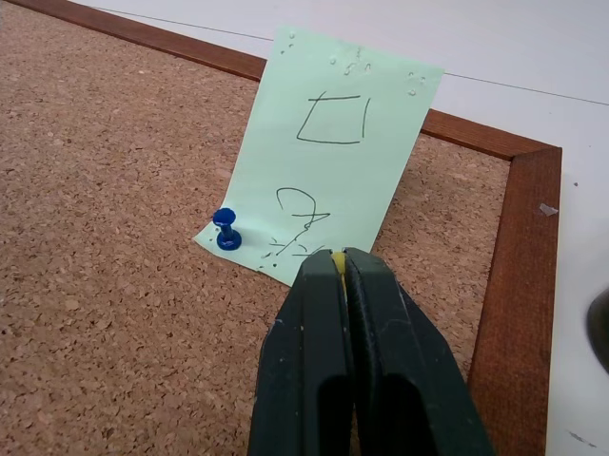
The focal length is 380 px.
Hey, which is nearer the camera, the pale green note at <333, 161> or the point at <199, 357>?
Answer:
It looks like the point at <199, 357> is nearer.
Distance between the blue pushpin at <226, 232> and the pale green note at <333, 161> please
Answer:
My estimate is 1.5 in.
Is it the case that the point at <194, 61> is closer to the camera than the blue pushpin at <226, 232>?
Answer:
no
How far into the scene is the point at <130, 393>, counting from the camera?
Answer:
Approximately 3.4 in.
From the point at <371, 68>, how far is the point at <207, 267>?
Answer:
Best guess: 3.0 in.
